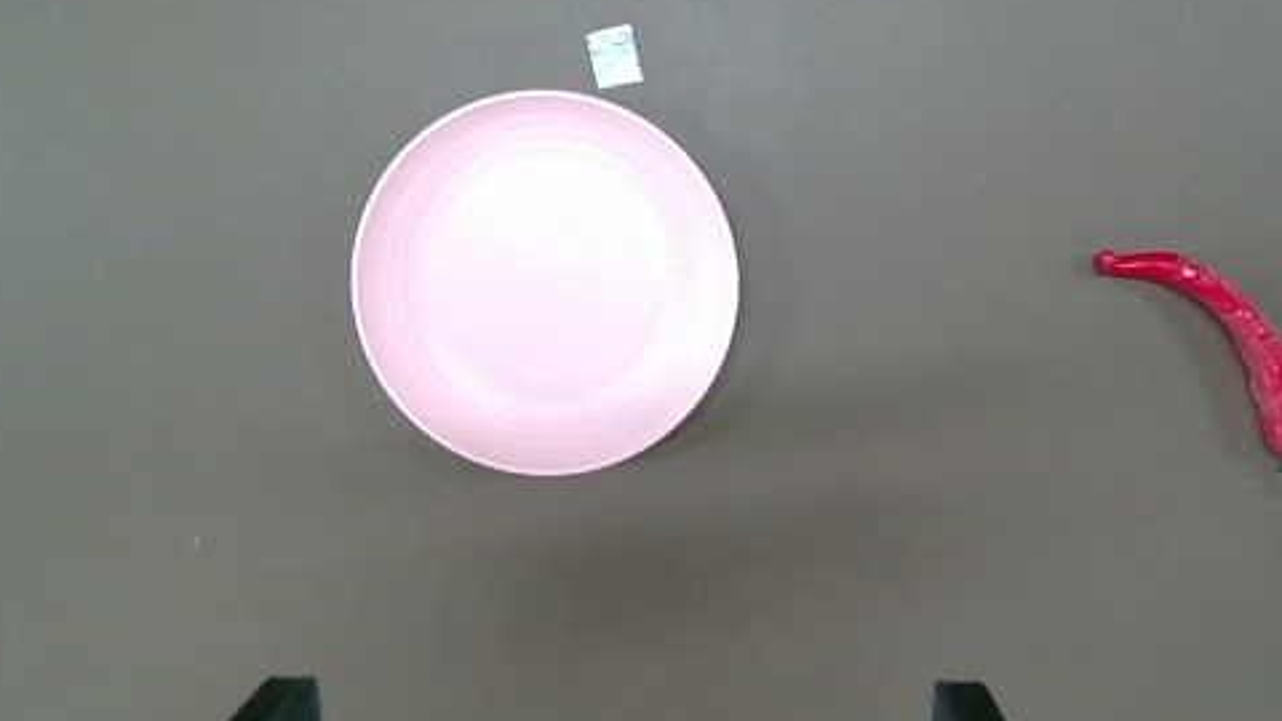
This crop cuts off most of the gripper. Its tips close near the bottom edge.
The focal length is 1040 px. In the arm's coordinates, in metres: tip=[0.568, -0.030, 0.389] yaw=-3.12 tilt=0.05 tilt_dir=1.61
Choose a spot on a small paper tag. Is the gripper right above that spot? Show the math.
Small paper tag: at (610, 54)
Where the gripper would land: (675, 333)
Gap right in the picture ≈ -0.031 m
Gap up in the picture ≈ 0.146 m
Picture right, in the arm's axes = (cos(yaw), sin(yaw)) = (cos(-3.12), sin(-3.12)) = (-1.000, -0.022)
Picture up, in the arm's axes = (-sin(yaw), cos(yaw)) = (0.022, -1.000)
Move = gap right × picture right + gap up × picture up = -0.031 × (-1.000, -0.022) + 0.146 × (0.022, -1.000) = (0.034, -0.145) m
Goal = tip + move = (0.568, -0.030) + (0.034, -0.145) = (0.602, -0.175) m
Distance to move = √(0.034² + (-0.145)²) = 0.149 m
Lined up (within 0.02 m)? 0.149 ≥ 0.02, so no
